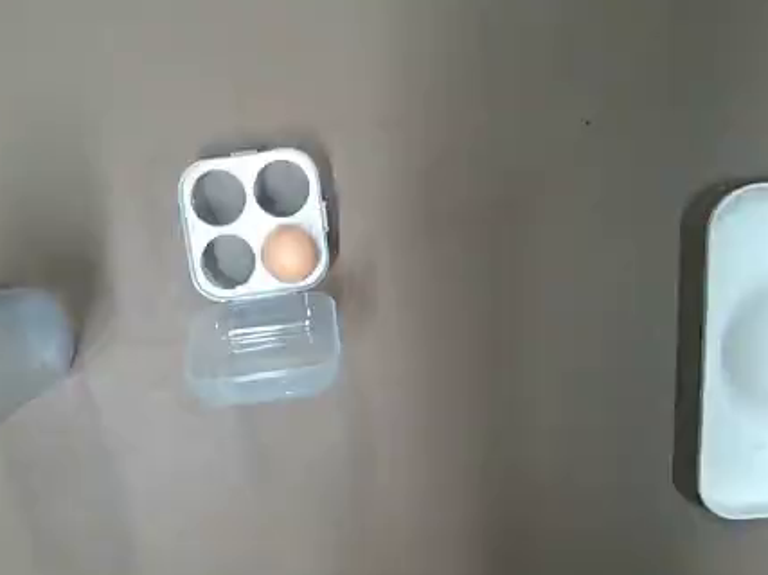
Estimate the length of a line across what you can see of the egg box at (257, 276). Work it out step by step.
True size ≈ 10.0 cm
Opposite edges: (193, 283), (325, 269)
Size in the image = √((325 - 193)² + (283 - 269)²) = 133 px
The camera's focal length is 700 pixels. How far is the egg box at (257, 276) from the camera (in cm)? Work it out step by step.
Depth = focal length × true size / size in the image = 700 × 10.0 / 133 = 52.6 cm
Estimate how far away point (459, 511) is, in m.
0.586
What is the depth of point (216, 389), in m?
0.443
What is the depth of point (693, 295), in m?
0.537
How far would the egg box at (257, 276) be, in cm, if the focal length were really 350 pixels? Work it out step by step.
Depth = focal length × true size / size in the image = 350 × 10.0 / 133 = 26.3 cm
